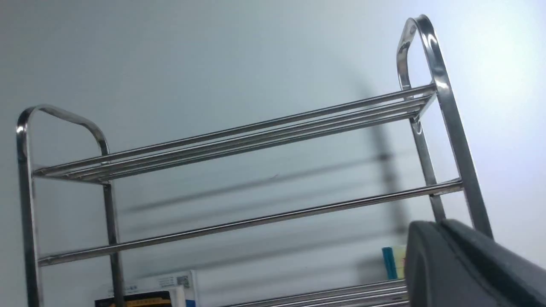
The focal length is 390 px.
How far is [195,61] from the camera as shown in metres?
1.204

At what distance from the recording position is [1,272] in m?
1.217

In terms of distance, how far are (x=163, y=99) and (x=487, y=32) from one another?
3.128 ft

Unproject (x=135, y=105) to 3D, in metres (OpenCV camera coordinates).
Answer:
(-0.457, -0.172, 1.214)

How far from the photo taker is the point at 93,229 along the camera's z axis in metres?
1.170

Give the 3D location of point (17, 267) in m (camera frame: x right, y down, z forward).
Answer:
(-0.820, 0.332, 1.206)

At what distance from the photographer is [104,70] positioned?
1260 mm

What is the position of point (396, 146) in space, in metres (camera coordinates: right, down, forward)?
(0.308, -0.037, 1.035)

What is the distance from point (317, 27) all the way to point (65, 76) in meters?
0.839

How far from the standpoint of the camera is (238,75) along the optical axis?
3.827 ft

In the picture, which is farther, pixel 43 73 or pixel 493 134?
pixel 43 73

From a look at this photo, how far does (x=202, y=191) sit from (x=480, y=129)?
0.779m

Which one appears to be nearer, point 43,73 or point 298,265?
point 298,265

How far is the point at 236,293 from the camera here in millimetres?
1056

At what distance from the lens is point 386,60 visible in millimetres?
1091

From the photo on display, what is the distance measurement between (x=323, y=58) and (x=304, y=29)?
112 millimetres

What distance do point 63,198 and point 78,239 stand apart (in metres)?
0.142

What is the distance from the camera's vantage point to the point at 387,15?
1120mm

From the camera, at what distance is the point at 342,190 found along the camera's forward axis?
1.045 metres

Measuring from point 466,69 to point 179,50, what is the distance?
0.845 meters
